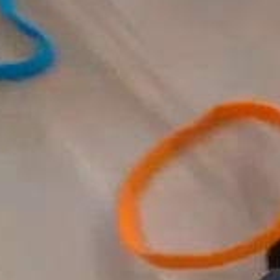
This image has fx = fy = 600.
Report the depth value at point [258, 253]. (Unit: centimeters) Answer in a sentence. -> The depth of point [258, 253] is 17.1 cm.
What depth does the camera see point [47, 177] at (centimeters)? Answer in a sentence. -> Looking through the camera, point [47, 177] is about 21.0 cm away.
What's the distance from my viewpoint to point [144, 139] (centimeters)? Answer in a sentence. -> The distance between the lens and point [144, 139] is 20.2 cm.
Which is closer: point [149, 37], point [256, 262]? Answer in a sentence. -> Comparing point [149, 37] with point [256, 262], the nearer to the camera is point [256, 262].
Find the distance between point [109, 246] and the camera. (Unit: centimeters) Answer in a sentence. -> From the viewpoint of this photo, point [109, 246] is 19.1 cm away.
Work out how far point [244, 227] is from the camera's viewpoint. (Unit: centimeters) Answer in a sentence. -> The z-distance from the camera to point [244, 227] is 17.6 cm.
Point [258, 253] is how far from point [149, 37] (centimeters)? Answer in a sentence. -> A straight line from point [149, 37] to point [258, 253] would be 8.7 cm long.
